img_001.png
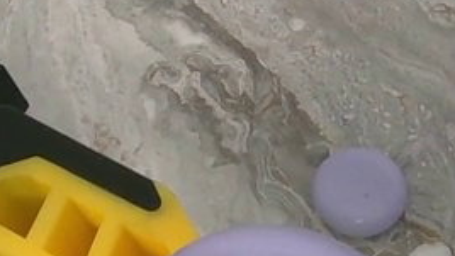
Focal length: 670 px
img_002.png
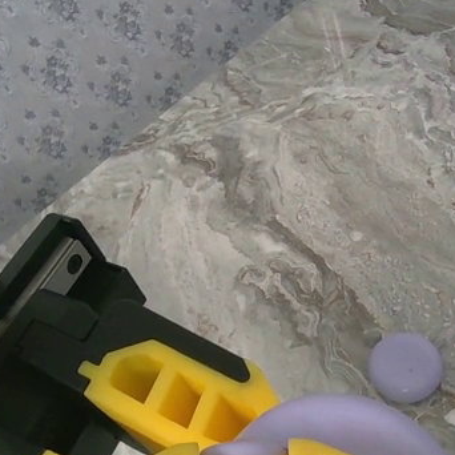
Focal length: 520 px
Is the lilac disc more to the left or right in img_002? right
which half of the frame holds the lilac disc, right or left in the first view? right
